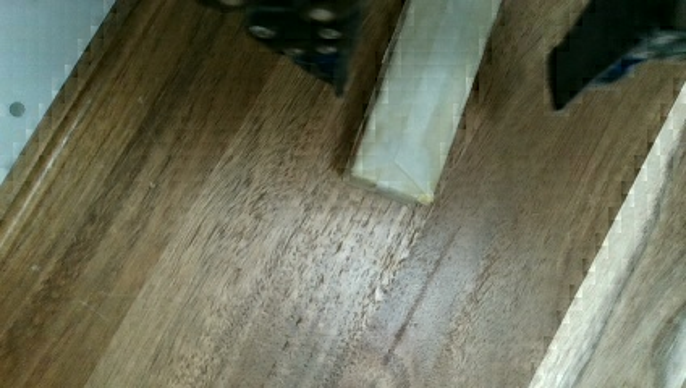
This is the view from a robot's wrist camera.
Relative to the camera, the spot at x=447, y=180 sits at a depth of 22 cm.
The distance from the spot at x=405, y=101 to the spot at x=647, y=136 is 12 cm.
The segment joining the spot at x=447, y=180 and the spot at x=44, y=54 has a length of 18 cm.
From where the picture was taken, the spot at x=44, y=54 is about 21 cm away.
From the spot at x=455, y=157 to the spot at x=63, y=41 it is 17 cm.
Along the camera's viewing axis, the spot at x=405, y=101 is 19 cm out.
